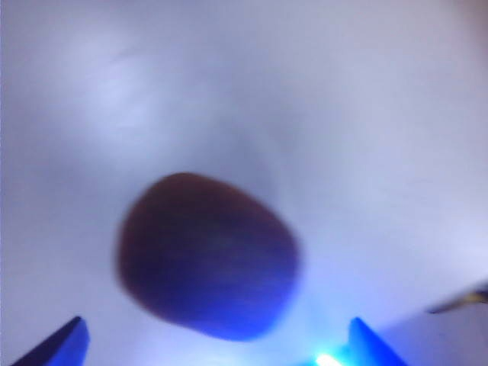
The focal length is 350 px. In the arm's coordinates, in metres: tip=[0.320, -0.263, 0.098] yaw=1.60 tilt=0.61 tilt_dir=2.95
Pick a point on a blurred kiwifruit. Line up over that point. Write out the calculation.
Blurred kiwifruit: at (207, 255)
Going straight down, the gripper lands at: (207, 275)
Error right in the picture ≈ 0.000 m
Error up in the picture ≈ 0.009 m
Picture right, in the arm's axes = (cos(yaw), sin(yaw)) = (cos(1.60), sin(1.60)) = (-0.029, 1.000)
Picture up, in the arm's axes = (-sin(yaw), cos(yaw)) = (-1.000, -0.029)
Move = error right · picture right + error up · picture up = 0.000 · (-0.029, 1.000) + 0.009 · (-1.000, -0.029) = (-0.009, 0.000) m
Goal = tip + move = (0.320, -0.263) + (-0.009, 0.000) = (0.311, -0.263) m
Distance to move = √((-0.009)² + 0.000²) = 0.009 m
Lined up already (within 0.02 m)? 0.009 < 0.02, so yes
